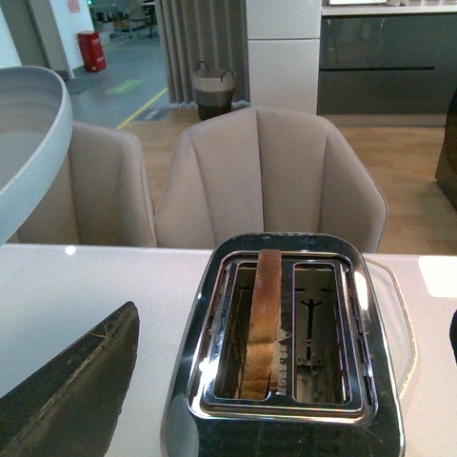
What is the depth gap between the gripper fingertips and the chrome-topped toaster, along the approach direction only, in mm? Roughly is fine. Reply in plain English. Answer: Approximately 65 millimetres.
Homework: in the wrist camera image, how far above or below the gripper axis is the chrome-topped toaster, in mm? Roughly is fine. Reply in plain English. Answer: I'd say 142 millimetres down.
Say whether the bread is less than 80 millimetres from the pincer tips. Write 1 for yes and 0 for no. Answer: 0
